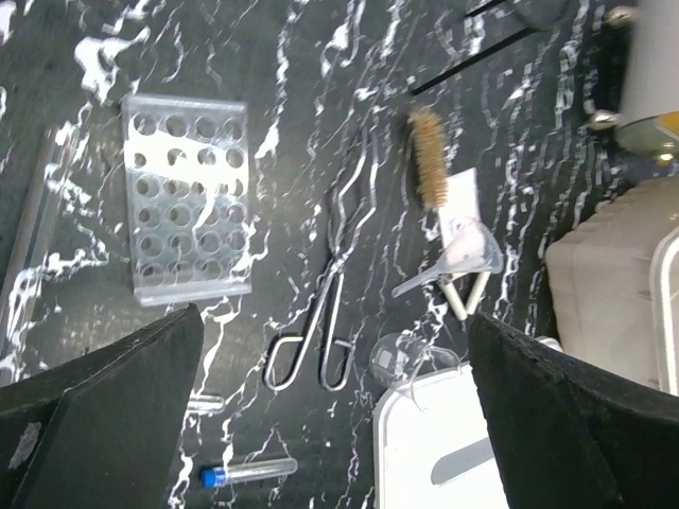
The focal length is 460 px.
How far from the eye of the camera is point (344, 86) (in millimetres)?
388

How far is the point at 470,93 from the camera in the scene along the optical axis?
464 mm

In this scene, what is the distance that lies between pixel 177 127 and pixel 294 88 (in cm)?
10.1

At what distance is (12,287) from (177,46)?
192 millimetres

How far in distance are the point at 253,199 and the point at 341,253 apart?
0.094 m

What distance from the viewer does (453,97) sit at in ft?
1.486

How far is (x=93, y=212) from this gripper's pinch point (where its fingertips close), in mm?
226

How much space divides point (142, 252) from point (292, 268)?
11.9 centimetres

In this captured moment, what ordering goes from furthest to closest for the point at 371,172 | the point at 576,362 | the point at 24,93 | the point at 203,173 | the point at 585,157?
the point at 585,157, the point at 371,172, the point at 203,173, the point at 24,93, the point at 576,362

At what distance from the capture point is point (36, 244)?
0.286m

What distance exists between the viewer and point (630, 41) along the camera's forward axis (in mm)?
547

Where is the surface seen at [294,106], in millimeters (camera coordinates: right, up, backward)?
(-36, 118, -367)

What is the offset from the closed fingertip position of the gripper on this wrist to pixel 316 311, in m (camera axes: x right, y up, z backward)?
(-0.017, -0.030, -0.247)

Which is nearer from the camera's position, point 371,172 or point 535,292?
point 371,172

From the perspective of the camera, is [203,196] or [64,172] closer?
[64,172]

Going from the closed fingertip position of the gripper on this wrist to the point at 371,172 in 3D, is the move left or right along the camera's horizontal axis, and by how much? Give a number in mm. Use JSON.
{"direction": "right", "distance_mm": 32}

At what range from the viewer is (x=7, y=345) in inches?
11.24

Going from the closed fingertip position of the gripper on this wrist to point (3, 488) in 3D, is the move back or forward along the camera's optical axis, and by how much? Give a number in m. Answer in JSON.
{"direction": "back", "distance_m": 0.088}

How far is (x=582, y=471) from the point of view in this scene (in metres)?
0.077

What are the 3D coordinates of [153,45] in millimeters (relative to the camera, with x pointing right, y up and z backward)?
(-126, 141, -308)

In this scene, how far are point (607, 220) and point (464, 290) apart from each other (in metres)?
0.216

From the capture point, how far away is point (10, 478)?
0.061m

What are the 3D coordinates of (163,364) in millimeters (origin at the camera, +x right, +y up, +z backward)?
(-44, -28, -115)

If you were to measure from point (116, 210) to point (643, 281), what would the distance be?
1.564 ft

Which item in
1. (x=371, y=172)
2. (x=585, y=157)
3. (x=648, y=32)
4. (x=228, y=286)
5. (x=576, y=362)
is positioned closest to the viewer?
(x=576, y=362)

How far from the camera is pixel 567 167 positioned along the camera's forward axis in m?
0.563

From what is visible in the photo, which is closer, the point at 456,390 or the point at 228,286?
the point at 228,286
